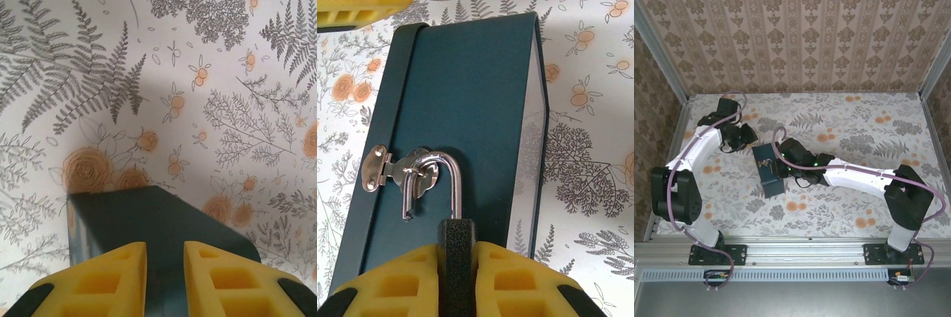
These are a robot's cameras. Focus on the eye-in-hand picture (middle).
> In which direction and by how much should the end effector translate sideways to align with the silver hasp at column 380, row 168? Use cm. Digits only. Use signs: + is right.
-3
> What's the hand-relative offset to the padlock at column 455, row 234? Use cm. Digits only. Use signs: + is right and up and forward.
0, 2, -1
> How much more forward travel do the fingers need to be level with the silver hasp at column 380, row 168? Use cm. Digits only.
4
